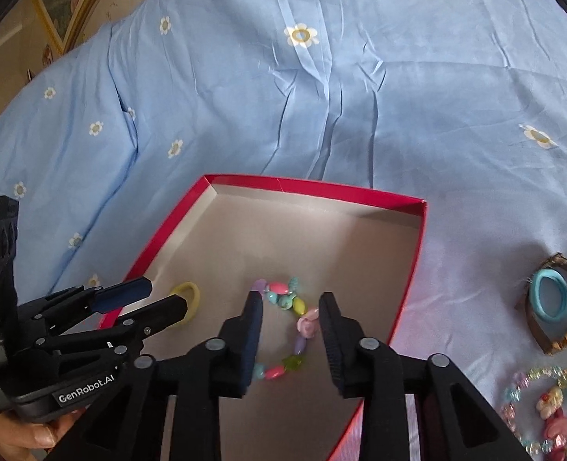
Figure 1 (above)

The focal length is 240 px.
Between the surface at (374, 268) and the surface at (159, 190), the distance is 36.3 centimeters.
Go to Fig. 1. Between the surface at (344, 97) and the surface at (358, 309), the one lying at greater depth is the surface at (344, 97).
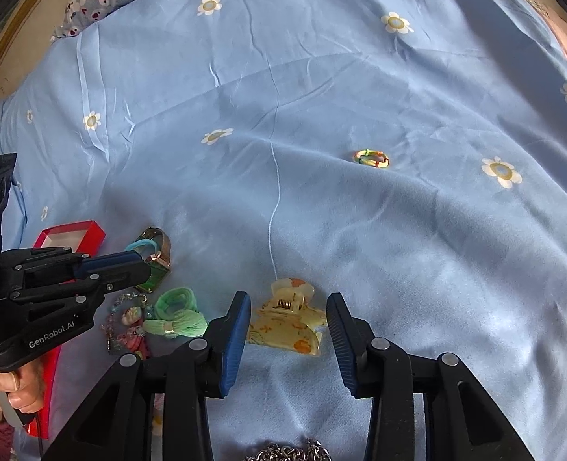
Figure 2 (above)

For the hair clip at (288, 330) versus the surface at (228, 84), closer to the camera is the hair clip at (288, 330).
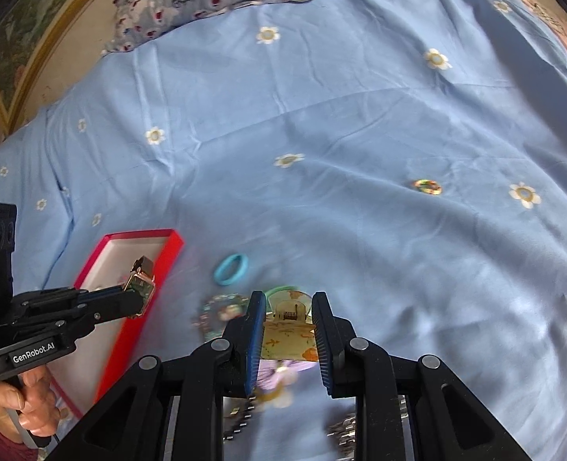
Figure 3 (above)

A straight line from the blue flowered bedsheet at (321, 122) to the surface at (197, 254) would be 28.0 centimeters long.
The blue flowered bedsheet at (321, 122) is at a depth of 37.0 centimeters.
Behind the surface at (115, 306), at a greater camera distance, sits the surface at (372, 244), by 5.8 centimeters.
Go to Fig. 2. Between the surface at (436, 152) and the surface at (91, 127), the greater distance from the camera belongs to the surface at (91, 127).
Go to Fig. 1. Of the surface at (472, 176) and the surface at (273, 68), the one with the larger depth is the surface at (273, 68).
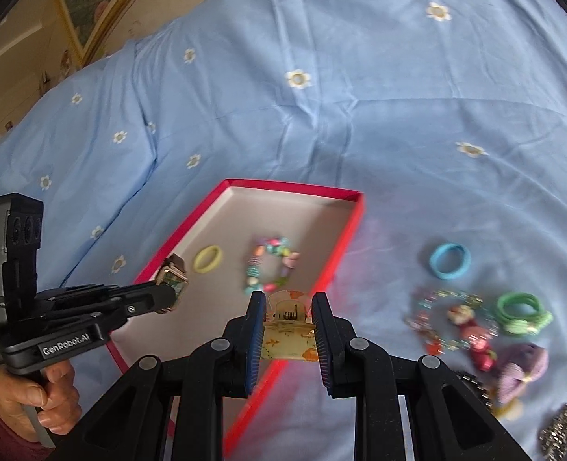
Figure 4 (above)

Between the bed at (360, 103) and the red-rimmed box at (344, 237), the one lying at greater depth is the bed.
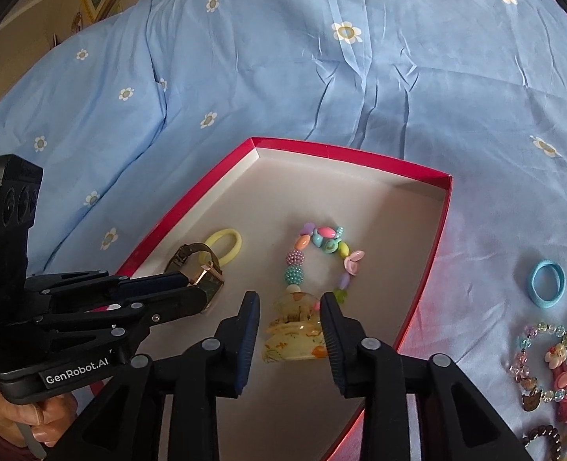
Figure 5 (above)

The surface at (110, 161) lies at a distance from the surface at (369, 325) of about 65.4 centimeters.
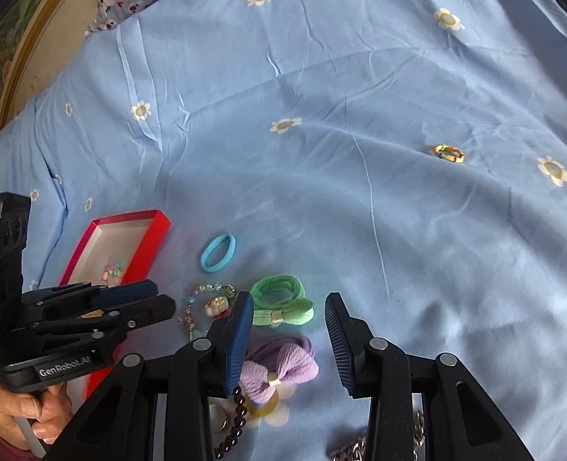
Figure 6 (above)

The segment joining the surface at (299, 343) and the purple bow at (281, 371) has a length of 2.3 centimeters.
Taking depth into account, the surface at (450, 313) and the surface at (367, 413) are 7.3 centimeters apart.
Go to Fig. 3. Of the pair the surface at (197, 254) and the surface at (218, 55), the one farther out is the surface at (218, 55).
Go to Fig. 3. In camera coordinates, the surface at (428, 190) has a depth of 21.5 centimeters.
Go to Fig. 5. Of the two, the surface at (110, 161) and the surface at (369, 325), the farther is the surface at (110, 161).
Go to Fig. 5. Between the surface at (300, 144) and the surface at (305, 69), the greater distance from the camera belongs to the surface at (305, 69).
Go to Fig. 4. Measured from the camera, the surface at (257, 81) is 42.9 centimeters away.
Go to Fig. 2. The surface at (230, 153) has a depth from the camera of 25.3 centimeters.
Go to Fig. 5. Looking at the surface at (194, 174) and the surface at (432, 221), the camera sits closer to the surface at (432, 221).
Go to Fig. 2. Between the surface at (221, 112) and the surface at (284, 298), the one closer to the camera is the surface at (284, 298).
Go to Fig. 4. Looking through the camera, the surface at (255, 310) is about 10.2 centimeters away.
